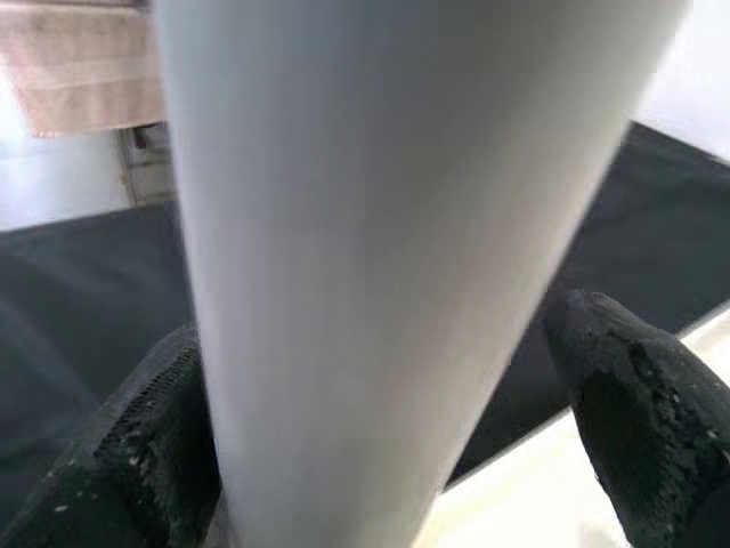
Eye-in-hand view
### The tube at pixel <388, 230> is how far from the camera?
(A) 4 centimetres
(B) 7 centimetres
(A)

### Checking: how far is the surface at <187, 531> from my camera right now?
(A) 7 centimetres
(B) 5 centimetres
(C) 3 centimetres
(A)

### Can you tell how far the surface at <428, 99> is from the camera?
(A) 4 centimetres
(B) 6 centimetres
(A)

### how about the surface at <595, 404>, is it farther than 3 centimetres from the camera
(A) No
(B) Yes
(B)

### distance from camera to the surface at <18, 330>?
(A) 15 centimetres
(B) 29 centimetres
(B)

